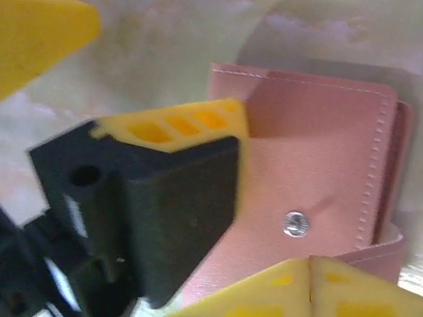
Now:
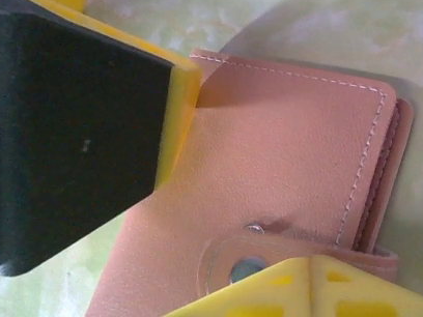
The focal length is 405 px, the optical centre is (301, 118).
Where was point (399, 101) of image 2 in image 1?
moved
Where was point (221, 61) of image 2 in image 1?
moved
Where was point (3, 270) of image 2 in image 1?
moved
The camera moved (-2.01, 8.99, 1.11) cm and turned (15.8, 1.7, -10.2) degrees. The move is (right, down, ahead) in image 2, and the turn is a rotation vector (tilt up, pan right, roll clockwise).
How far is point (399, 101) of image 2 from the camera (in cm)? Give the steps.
Match in image 1: it moved, so can't triangulate
Estimated depth ≈ 11.7 cm
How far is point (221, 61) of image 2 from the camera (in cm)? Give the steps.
Match in image 1: it moved, so can't triangulate
Estimated depth ≈ 13.5 cm
